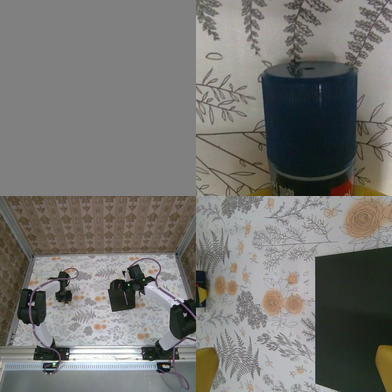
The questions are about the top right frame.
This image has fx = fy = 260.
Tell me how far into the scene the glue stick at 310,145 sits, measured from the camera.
~6.3 centimeters
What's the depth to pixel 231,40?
~7.9 centimeters
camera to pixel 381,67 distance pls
~7.8 centimeters
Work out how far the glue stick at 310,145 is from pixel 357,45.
~3.4 centimeters
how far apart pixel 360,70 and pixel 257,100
~3.4 centimeters
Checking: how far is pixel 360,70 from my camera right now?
~7.9 centimeters
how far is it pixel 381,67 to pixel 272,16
~3.7 centimeters
